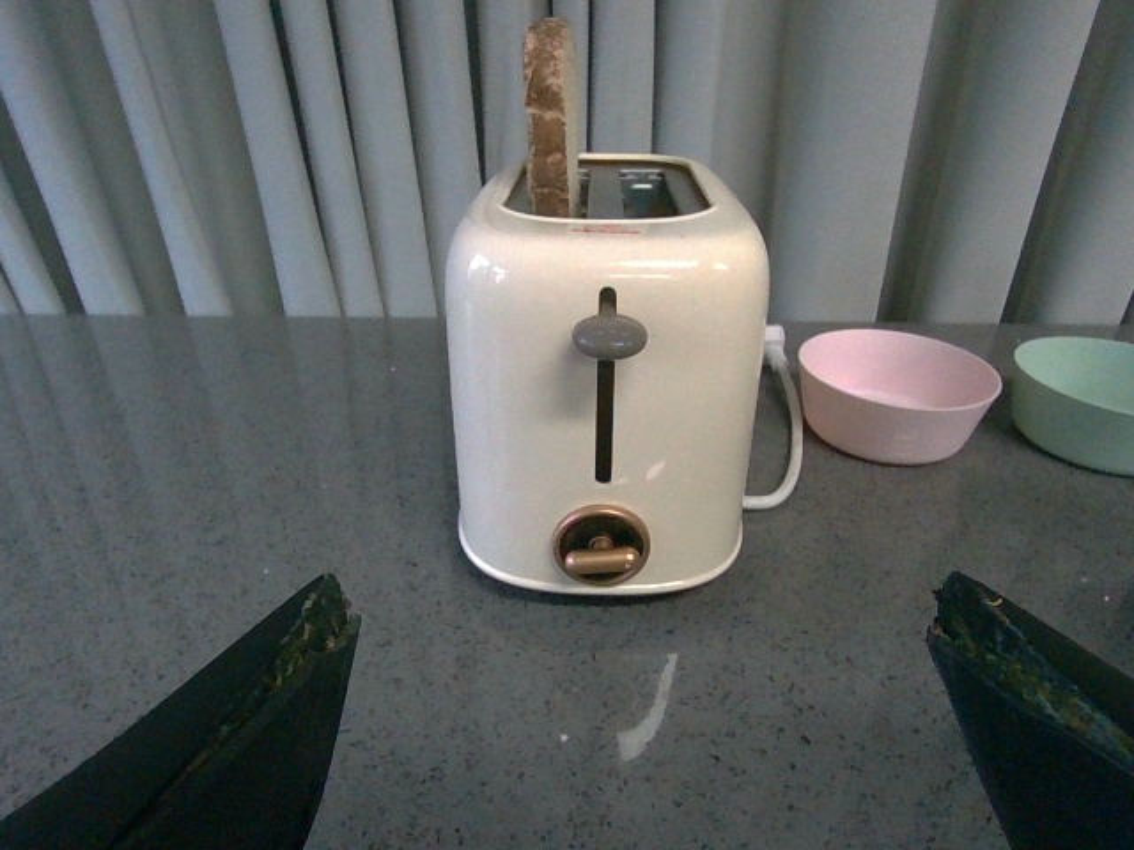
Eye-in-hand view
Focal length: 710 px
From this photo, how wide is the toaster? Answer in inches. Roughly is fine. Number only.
5
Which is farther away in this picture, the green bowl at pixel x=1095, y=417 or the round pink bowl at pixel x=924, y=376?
round pink bowl
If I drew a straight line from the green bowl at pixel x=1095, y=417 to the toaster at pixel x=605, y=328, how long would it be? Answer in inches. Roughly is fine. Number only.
13
